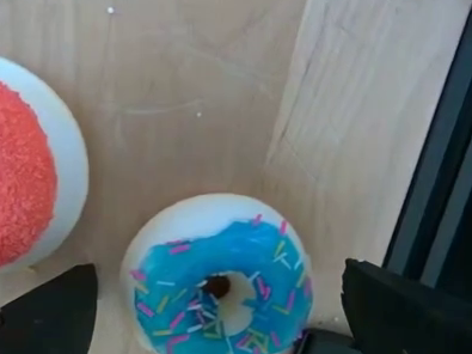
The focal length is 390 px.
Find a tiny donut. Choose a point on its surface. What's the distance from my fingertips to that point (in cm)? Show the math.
Where the fingertips would meet: at (215, 271), depth ≈ 11.0 cm
Tiny donut: at (218, 284), depth ≈ 10.3 cm
Forward = object depth − fingertip depth = 10.3 − 11.0 = -0.7 cm
Right of the fingertips ≈ 0.0 cm
Down from the fingertips ≈ 0.2 cm
Total distance = √(forward² + right² + down²) = √((-0.7)² + 0.0² + 0.2²) = 0.7 cm
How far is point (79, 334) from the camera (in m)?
0.09
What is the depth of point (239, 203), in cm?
10.1
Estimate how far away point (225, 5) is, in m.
0.10
